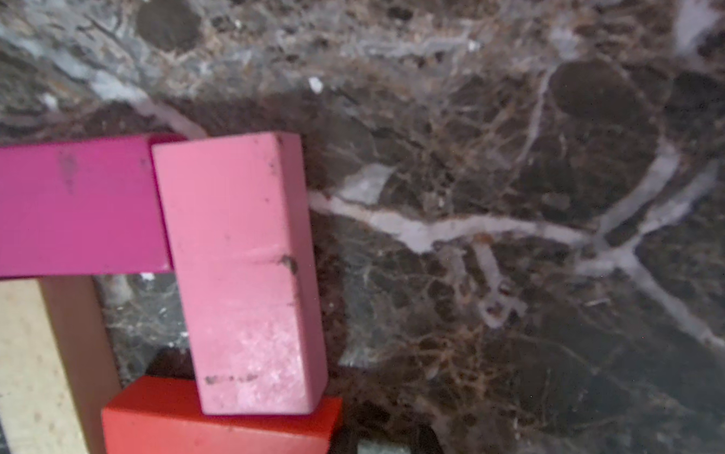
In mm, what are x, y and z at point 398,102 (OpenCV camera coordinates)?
(9, -26, 84)

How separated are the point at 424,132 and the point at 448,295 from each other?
0.038m

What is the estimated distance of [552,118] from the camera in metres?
0.079

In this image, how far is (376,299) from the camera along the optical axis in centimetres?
9.4

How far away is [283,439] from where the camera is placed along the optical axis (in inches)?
3.45

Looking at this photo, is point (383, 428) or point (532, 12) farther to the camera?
point (383, 428)

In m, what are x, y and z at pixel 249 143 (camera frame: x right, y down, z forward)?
(-0.023, -0.016, 0.076)

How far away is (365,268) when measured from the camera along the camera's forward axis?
9.3cm

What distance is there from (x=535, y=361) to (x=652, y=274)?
3.3 cm

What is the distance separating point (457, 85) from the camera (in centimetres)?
8.1

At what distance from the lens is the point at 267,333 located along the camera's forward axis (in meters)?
0.084

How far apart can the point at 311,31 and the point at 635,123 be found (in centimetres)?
7.4

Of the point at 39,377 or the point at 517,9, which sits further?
the point at 39,377

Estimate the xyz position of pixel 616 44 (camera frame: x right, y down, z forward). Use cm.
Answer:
(5.3, -3.6, 7.5)

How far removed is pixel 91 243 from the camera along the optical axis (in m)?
0.087

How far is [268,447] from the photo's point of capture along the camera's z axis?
0.291ft

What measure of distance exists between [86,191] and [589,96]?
0.113 m

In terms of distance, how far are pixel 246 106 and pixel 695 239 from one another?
0.354 feet

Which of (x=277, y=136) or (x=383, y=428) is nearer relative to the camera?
(x=277, y=136)

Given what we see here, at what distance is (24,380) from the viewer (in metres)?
0.099

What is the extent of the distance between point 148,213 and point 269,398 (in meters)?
0.048
